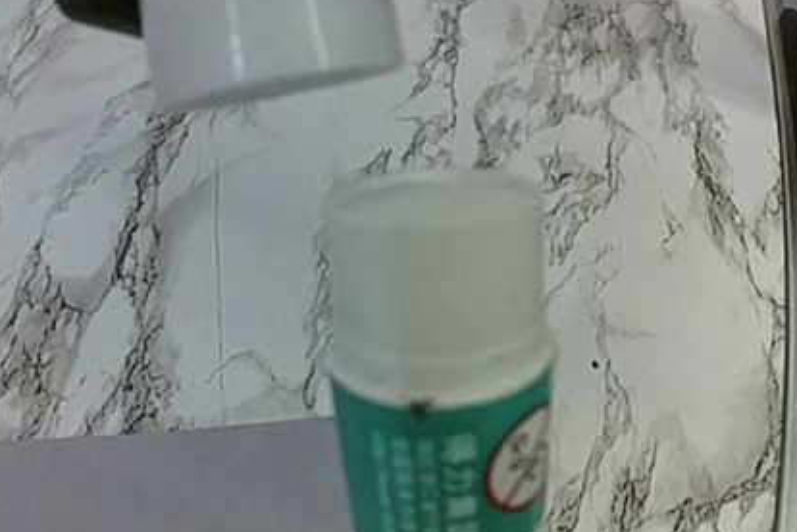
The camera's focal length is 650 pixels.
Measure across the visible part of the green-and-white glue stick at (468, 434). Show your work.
Real size: about 1.7 cm
Edge pixels: (341, 438), (549, 432)
Size in pixels = sqrt((549 - 341)^2 + (438 - 432)^2) = 208 px
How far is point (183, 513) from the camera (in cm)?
21.9
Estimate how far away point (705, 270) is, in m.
0.300
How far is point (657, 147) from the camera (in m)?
0.340
